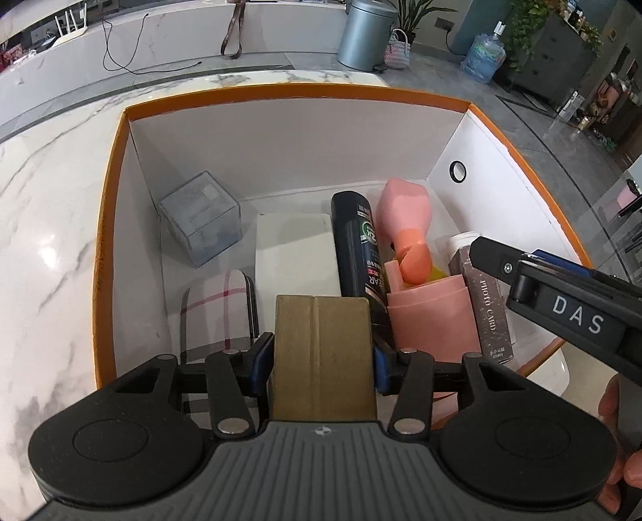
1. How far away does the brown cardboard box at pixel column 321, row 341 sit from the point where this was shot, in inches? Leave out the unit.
4
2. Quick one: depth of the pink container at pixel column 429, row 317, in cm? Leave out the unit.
18
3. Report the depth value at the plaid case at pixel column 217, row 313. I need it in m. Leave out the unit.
0.17
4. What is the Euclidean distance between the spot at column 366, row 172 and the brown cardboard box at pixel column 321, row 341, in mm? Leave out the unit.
206
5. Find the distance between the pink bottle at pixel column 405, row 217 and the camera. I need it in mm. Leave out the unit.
236
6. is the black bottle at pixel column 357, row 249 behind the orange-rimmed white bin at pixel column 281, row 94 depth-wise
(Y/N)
Y
